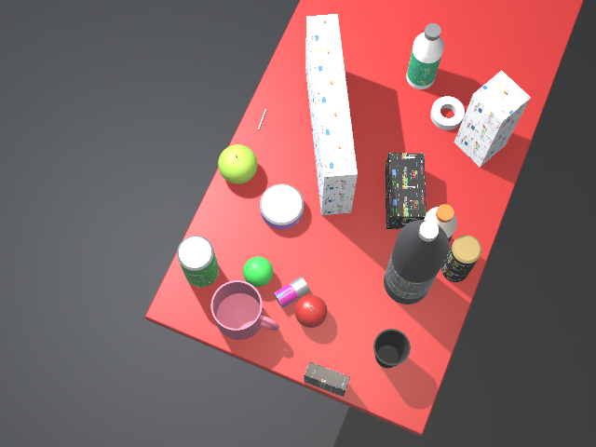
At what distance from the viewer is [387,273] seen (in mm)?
1631

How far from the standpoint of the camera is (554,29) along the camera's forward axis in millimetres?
1889

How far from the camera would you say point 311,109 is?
1774mm

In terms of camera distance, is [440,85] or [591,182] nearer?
[440,85]

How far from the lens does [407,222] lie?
67.06 inches

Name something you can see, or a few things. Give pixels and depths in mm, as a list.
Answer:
- can (461, 258): 1584 mm
- box (491, 118): 1613 mm

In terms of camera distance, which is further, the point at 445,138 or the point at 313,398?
the point at 313,398

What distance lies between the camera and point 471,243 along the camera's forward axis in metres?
1.59

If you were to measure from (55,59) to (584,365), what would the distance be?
1.86 meters

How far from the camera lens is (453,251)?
1.59 metres

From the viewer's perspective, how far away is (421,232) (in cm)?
141.4

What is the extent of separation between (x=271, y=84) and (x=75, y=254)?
106.9 centimetres

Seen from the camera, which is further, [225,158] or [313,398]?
[313,398]

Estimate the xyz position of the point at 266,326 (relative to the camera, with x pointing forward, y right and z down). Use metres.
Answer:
(1.655, -0.058, 0.190)

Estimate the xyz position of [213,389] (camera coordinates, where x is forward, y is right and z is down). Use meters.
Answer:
(2.517, -0.236, 0.466)

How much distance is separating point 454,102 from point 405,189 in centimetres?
24.3

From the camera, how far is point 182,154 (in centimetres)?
275.2

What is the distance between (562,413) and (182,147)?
135.3 cm
